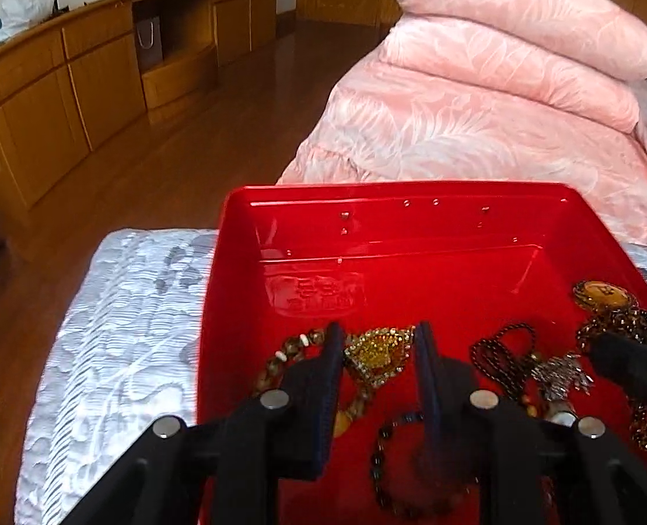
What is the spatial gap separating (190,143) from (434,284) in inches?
53.68

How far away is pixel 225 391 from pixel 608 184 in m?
0.673

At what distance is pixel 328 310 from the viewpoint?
0.755 feet

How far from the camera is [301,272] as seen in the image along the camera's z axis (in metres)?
0.251

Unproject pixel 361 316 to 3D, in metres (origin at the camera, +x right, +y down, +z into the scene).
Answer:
(0.024, 0.035, 0.227)

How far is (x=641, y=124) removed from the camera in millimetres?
548

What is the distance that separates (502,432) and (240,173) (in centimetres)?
124.1

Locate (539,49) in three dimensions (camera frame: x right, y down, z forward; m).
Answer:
(0.438, -0.452, 0.553)

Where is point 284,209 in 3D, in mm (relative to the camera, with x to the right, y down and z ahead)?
(-25, -33, 224)

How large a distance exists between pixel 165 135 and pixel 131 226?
57.9 cm

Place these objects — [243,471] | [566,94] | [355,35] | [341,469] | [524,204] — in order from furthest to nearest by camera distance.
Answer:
[355,35]
[566,94]
[524,204]
[341,469]
[243,471]

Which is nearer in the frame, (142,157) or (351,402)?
(351,402)

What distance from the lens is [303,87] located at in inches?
69.16

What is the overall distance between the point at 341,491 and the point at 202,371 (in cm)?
9.3

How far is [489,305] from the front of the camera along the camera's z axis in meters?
0.230

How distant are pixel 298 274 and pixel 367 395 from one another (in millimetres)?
100

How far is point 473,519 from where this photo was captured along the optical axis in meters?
0.137

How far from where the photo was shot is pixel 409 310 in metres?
0.230

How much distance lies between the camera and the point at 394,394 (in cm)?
19.0

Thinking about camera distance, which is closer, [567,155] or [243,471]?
[243,471]

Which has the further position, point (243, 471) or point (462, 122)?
point (462, 122)

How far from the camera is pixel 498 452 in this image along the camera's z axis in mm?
58

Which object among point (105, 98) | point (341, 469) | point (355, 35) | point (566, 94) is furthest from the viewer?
point (355, 35)
